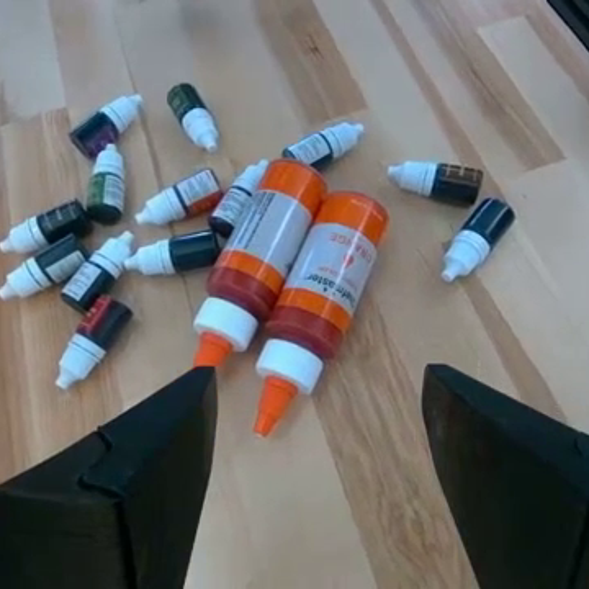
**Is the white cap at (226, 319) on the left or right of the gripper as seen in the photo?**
Left, judging by the image.

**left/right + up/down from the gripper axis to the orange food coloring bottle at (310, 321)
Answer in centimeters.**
Move the gripper 0.4 centimeters right and 3.1 centimeters down.

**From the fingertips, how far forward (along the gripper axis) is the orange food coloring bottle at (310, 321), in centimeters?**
Roughly 11.5 centimeters.

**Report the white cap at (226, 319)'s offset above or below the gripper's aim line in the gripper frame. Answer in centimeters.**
The TCP, moving up or down in the gripper's frame to center on the white cap at (226, 319), needs to go 3.3 centimeters down.

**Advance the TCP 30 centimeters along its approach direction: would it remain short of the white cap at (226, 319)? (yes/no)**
No.

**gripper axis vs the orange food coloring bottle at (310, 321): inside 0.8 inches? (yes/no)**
No.

